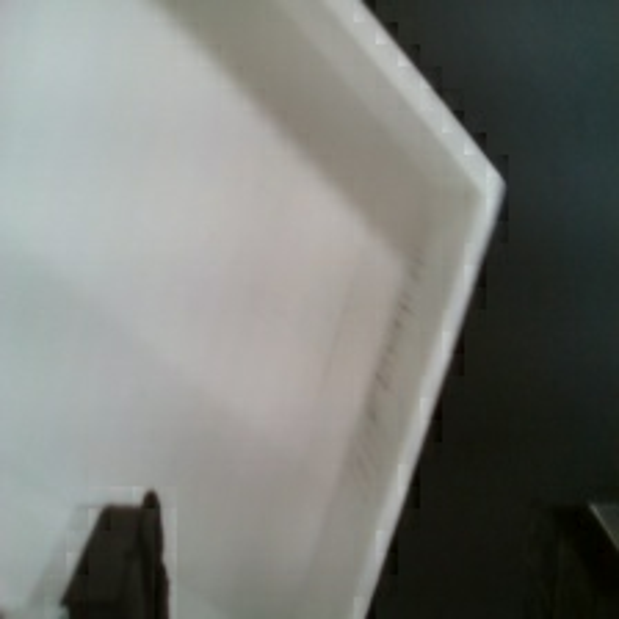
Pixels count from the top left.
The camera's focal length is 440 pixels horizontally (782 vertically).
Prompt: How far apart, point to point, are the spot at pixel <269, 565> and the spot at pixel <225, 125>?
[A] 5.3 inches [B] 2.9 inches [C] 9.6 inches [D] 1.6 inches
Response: [B]

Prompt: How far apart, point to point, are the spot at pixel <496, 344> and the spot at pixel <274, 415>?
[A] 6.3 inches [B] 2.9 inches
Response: [B]

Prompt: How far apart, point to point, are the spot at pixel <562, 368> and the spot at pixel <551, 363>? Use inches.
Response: 0.2 inches

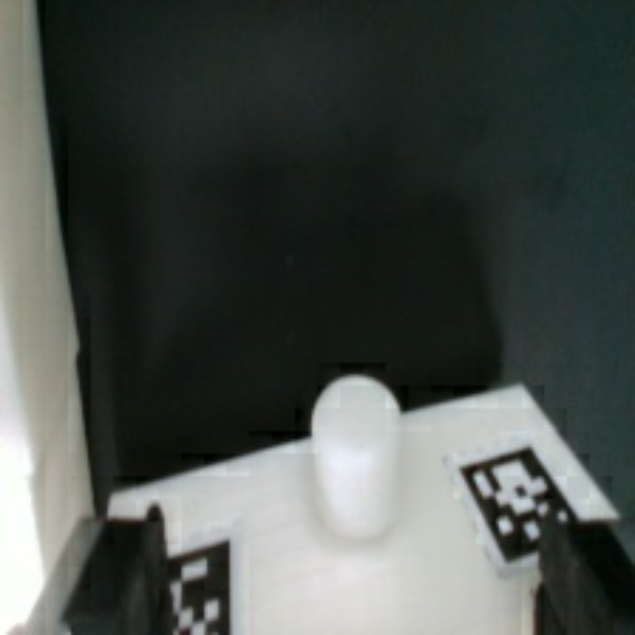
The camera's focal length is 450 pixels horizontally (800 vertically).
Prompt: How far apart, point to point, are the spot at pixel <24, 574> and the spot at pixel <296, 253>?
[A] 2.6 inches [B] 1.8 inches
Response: [A]

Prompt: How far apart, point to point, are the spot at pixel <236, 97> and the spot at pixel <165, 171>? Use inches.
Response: 0.7 inches

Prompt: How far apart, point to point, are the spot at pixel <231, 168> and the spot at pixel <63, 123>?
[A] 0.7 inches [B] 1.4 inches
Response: [B]

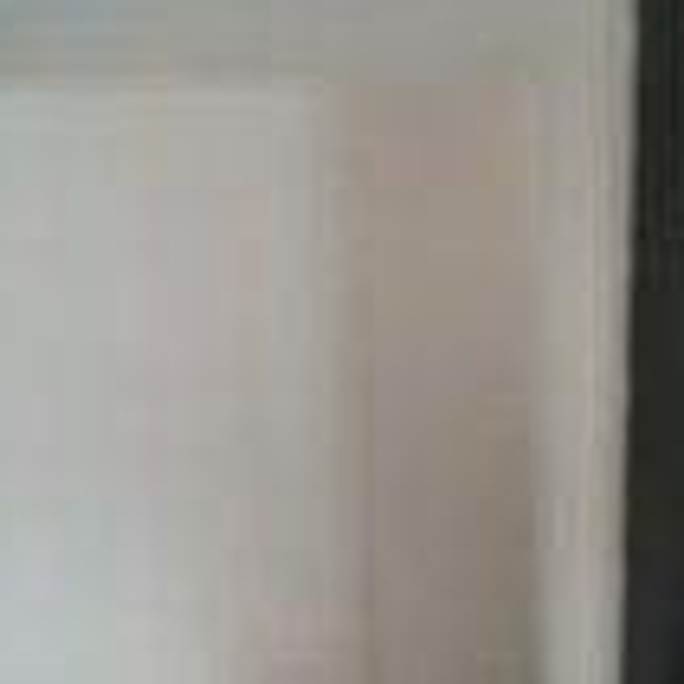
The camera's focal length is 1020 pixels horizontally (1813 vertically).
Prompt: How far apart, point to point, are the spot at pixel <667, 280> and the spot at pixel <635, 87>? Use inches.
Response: 0.9 inches

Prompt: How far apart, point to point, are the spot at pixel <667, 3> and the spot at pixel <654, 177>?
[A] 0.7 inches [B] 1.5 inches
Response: [A]

